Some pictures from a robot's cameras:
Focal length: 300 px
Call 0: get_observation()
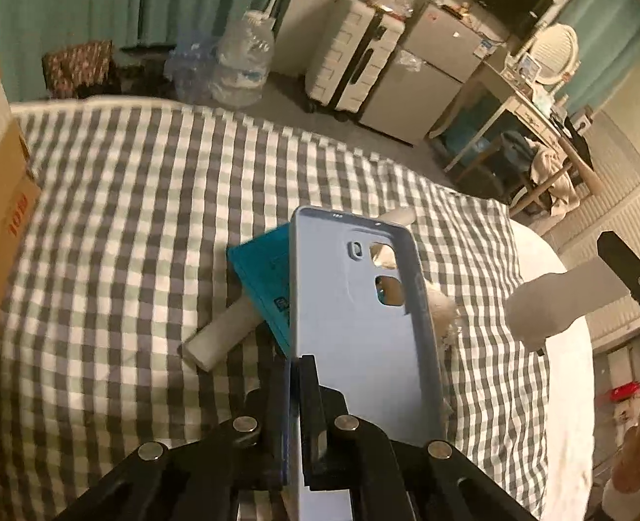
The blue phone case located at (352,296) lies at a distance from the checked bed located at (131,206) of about 0.157 metres.
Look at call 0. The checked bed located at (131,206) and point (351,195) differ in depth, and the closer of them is the checked bed located at (131,206).
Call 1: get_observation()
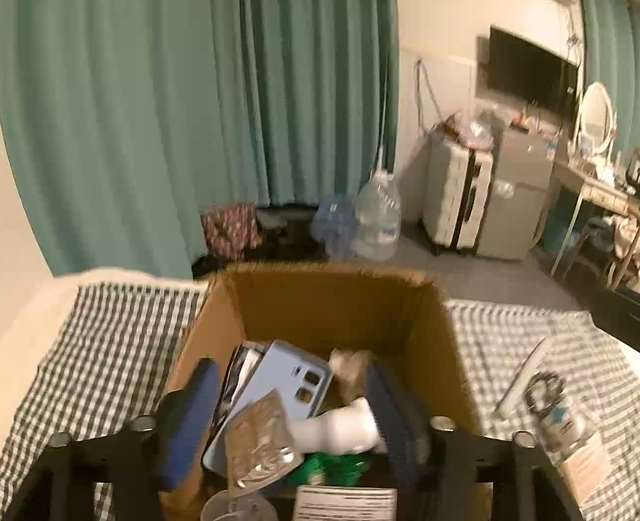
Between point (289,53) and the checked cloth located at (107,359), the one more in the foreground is the checked cloth located at (107,359).
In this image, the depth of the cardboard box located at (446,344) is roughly 0.240 metres.
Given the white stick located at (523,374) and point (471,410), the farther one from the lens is the white stick located at (523,374).
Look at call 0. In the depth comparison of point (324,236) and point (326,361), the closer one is point (326,361).
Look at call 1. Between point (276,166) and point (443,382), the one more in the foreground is point (443,382).
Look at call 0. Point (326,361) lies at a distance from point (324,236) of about 0.072 metres.
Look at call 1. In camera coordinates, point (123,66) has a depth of 0.627 metres.
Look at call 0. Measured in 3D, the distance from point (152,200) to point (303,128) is 1.242 metres.
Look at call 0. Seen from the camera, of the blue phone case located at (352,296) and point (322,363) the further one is the blue phone case located at (352,296).
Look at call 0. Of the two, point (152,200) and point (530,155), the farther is point (530,155).
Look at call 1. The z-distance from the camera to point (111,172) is 0.686 metres.
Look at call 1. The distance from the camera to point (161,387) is 0.324 metres.
